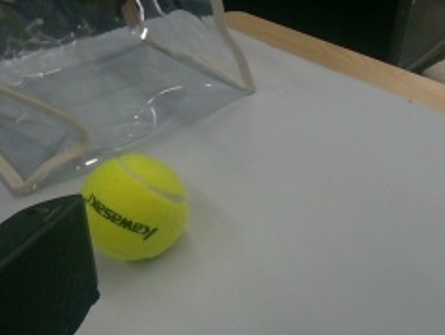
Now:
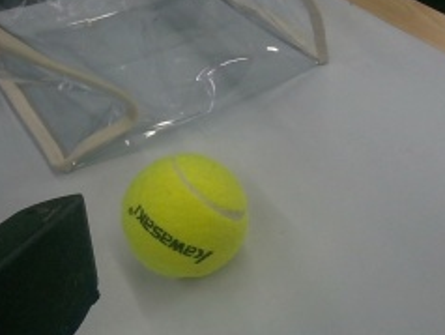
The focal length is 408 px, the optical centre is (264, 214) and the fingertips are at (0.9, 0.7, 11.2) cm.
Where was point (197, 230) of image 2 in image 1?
[142, 210]
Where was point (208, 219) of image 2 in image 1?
[151, 199]
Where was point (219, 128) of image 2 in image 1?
[163, 149]
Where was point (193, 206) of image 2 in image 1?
[137, 190]
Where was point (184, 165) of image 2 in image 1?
[128, 160]
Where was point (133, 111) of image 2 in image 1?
[85, 136]
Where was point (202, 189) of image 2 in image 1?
[144, 177]
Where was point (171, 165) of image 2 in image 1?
[116, 161]
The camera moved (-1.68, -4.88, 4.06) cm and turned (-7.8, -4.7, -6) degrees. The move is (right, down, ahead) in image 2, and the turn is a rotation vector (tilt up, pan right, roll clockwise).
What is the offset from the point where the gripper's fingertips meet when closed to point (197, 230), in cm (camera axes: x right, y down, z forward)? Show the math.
In image 1: (142, 210)
Lens distortion: small
Without the rotation = (142, 210) rotated by (7.8, 4.7, 6) degrees = (180, 144)
Disparity in y = 144 - 230 = -86 px
Pixels from centre = 144 - 214 = -70 px
Depth = (focal length * move down - pixels from centre * move ahead) / disparity = (408 * (-4.88) - (-70) * 4.06) / (-86) = (-1991.04 - (-284.2)) / (-86) = -1706.84 / (-86) = 19.8 cm
Right of the camera = (x - centre x) * depth / focal length = (197 - 264) * 19.8 / 408 = -3.3 cm
Down from the camera = (y - centre y) * depth / focal length = (230 - 214) * 19.8 / 408 = 0.8 cm
From the fingertips = (right, down, depth) - fingertips = (-3.3, 0.8, 19.8) - (0.9, 0.7, 11.2) = (-4.2, 0.1, 8.6) cm
Between the fingers? no
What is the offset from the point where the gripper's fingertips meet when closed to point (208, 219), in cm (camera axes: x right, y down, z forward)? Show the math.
In image 1: (151, 199)
Lens distortion: small
Without the rotation = (151, 199) rotated by (7.8, 4.7, 6) degrees = (190, 134)
Disparity in y = 134 - 219 = -85 px
Pixels from centre = 134 - 214 = -80 px
Depth = (focal length * move down - pixels from centre * move ahead) / disparity = (408 * (-4.88) - (-80) * 4.06) / (-85) = (-1991.04 - (-324.8)) / (-85) = -1666.24 / (-85) = 19.6 cm
Right of the camera = (x - centre x) * depth / focal length = (208 - 264) * 19.6 / 408 = -2.7 cm
Down from the camera = (y - centre y) * depth / focal length = (219 - 214) * 19.6 / 408 = 0.2 cm
From the fingertips = (right, down, depth) - fingertips = (-2.7, 0.2, 19.6) - (0.9, 0.7, 11.2) = (-3.6, -0.5, 8.4) cm
Between the fingers? no
